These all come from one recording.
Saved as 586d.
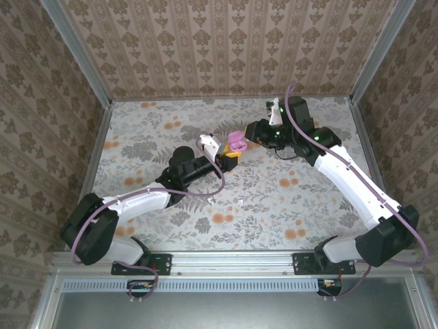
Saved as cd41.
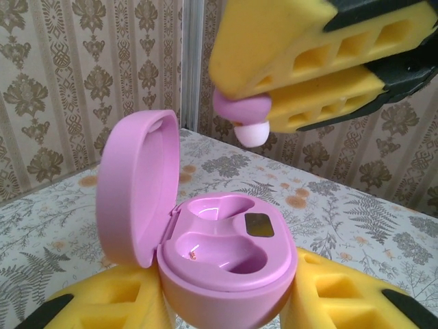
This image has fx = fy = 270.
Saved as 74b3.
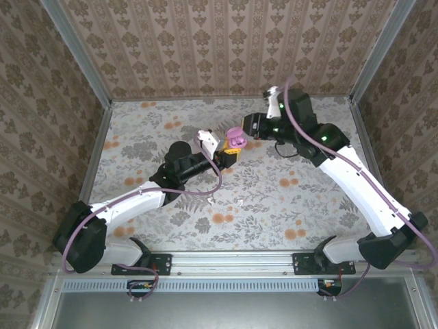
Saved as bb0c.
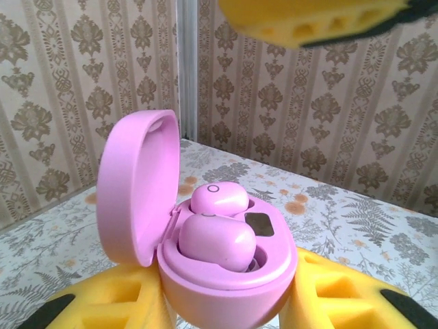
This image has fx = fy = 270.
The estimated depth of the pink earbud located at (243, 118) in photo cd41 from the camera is 9.1 cm.
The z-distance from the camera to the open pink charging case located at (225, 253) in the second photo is 7.8 cm.
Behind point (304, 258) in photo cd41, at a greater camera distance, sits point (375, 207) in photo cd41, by 45.6 cm.
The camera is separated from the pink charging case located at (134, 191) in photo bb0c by 5.4 cm.
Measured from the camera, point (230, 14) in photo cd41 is 7.7 cm away.
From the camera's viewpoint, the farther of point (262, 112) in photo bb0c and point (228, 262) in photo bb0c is point (262, 112) in photo bb0c.
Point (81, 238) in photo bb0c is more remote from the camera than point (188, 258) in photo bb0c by 38.2 cm.
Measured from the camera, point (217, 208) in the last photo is 8.8 cm away.
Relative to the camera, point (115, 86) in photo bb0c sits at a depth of 60.6 cm.
